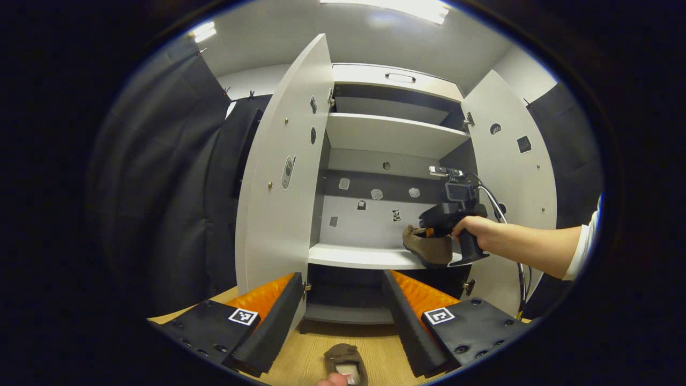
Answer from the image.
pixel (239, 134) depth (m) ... 0.914
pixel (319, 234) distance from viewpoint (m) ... 0.644
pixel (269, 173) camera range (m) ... 0.188
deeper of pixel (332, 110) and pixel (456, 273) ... pixel (332, 110)
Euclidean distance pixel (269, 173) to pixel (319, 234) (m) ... 0.496
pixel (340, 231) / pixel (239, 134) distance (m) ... 0.950
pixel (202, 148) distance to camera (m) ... 0.707
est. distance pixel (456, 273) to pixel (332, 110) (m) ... 0.763
